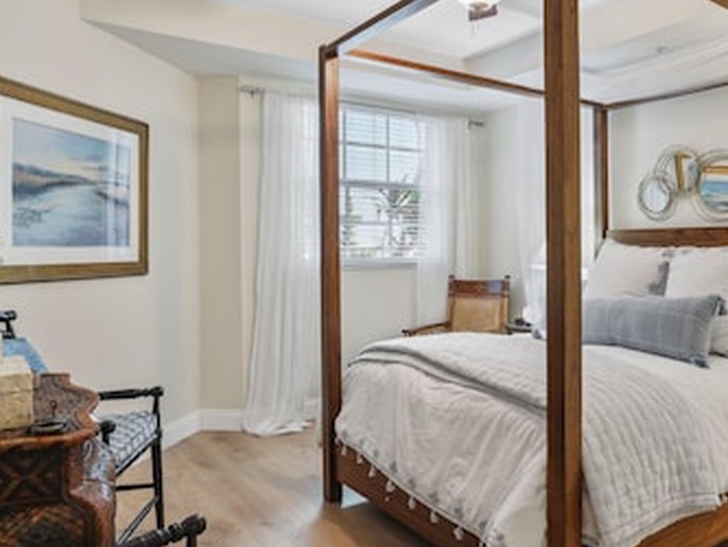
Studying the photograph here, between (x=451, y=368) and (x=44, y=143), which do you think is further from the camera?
(x=44, y=143)

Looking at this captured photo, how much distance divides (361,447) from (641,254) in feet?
6.32

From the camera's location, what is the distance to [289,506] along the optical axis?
3.08 metres

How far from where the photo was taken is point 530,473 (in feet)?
6.19

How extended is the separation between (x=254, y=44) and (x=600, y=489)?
10.3 ft

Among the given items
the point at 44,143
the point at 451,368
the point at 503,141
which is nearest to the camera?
the point at 451,368

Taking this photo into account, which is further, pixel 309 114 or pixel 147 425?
pixel 309 114

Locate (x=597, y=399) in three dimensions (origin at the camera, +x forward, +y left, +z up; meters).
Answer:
(1.98, -0.79, -0.42)

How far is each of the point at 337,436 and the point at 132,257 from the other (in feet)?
5.61

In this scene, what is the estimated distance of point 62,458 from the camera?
1519 mm

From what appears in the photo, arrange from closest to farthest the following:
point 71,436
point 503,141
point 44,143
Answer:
point 71,436 → point 44,143 → point 503,141

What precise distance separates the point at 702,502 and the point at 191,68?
376 centimetres

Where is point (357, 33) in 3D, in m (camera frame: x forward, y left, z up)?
(2.70, 0.01, 1.06)

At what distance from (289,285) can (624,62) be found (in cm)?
265

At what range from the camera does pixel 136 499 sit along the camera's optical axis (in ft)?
10.8

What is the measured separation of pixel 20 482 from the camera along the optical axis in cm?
150

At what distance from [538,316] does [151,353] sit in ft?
7.80

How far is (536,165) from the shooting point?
3.56 metres

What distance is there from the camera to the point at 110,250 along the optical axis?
370 cm

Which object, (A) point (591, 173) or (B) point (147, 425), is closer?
(B) point (147, 425)

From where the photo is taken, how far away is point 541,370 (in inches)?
91.0

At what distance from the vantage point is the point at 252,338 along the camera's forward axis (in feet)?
14.2

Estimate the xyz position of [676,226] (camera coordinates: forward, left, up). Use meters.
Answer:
(3.71, -2.03, 0.30)
